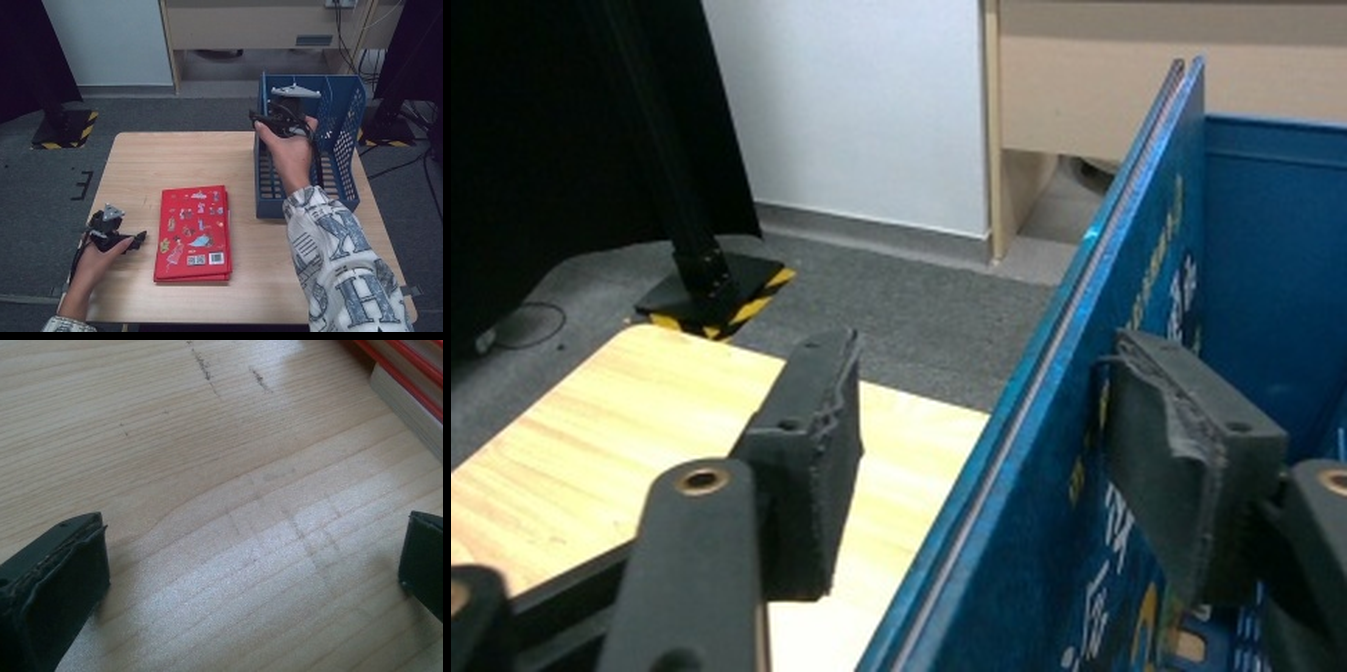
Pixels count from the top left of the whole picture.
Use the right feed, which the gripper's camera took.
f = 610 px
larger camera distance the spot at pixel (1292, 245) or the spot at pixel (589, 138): the spot at pixel (589, 138)
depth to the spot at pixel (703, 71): 1.3 m
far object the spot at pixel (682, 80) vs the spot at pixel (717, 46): the spot at pixel (717, 46)
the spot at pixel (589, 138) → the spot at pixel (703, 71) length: 0.4 m
